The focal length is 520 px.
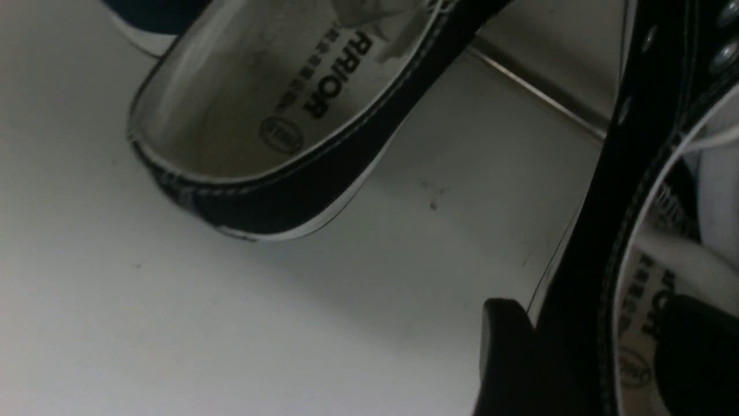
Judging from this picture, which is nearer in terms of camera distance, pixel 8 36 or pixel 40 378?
pixel 40 378

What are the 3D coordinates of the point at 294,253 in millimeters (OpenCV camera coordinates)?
(-46, 19, 280)

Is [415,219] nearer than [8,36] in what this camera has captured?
Yes

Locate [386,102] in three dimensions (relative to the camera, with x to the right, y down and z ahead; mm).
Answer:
(2, -34, 153)

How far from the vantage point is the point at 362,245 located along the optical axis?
28.0 centimetres

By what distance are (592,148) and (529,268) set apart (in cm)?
7.5

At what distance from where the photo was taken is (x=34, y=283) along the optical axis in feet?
0.927

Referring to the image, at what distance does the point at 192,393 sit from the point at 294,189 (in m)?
0.165

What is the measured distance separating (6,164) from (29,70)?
0.058m

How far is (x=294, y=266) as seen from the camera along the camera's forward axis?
0.279 metres

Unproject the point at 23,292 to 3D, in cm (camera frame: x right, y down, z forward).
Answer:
(-19.1, 4.0, 28.2)

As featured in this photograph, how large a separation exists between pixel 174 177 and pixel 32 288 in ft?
0.609

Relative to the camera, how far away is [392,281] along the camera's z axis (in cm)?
27.6

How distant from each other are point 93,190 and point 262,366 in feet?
0.447

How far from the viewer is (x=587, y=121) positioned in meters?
0.287

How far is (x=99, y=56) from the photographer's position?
0.308 m

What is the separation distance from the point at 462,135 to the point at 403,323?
0.351 ft

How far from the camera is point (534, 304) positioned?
0.269 m

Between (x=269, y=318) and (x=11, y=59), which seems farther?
(x=11, y=59)

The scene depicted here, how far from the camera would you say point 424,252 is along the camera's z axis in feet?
0.912

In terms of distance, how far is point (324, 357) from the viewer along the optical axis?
0.884 feet
